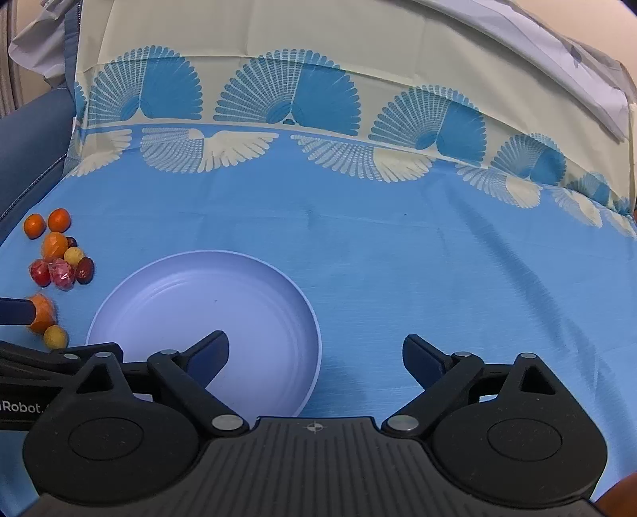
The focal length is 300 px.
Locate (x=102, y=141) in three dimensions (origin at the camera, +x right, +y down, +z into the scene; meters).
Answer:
(-0.445, -0.263, 0.464)

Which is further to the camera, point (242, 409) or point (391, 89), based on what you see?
point (391, 89)

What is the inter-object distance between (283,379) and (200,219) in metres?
0.234

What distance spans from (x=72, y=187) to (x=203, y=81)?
0.315m

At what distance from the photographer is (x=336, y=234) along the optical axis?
35.9 cm

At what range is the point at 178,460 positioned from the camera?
0.042 m

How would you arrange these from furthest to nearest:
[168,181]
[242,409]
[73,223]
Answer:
1. [168,181]
2. [73,223]
3. [242,409]

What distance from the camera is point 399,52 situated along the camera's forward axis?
448mm

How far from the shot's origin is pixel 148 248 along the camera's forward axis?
314 millimetres

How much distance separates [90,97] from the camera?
1.330 ft

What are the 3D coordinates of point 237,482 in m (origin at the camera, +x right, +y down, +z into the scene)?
(-0.013, 0.037, 0.040)

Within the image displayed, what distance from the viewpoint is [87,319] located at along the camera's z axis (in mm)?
234

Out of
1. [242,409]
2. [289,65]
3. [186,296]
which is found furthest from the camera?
[289,65]

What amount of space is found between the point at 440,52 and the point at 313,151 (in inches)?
13.57

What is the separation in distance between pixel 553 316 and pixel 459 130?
0.440 meters

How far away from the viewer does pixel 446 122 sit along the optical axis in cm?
53.2

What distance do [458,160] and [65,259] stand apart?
0.725 meters

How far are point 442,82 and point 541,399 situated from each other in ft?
2.050

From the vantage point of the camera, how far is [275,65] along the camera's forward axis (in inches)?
17.95

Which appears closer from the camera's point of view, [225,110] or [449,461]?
[449,461]

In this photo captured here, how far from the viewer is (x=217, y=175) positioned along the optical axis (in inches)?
16.87

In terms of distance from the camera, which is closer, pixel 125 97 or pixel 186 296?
pixel 186 296

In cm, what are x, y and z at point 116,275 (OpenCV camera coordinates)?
(-22.3, 1.0, 27.9)
